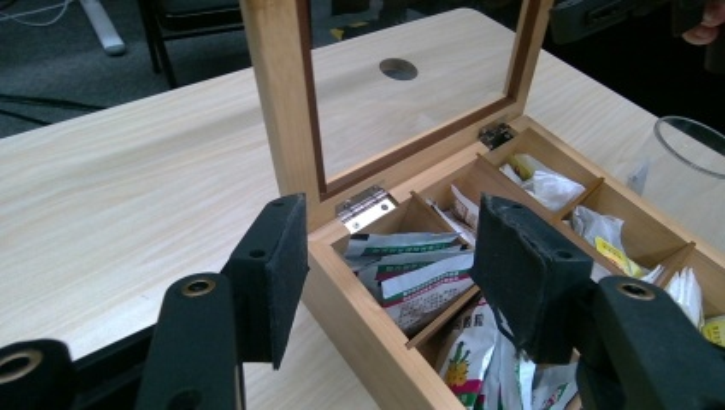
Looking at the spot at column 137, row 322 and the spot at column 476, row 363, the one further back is the spot at column 137, row 322.
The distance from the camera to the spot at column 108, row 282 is 25cm.
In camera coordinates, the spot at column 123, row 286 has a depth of 25cm.
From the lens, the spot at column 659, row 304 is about 6cm away.
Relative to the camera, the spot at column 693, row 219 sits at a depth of 38cm.
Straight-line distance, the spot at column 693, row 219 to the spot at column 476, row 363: 35cm.
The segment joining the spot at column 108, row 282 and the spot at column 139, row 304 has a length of 3cm.
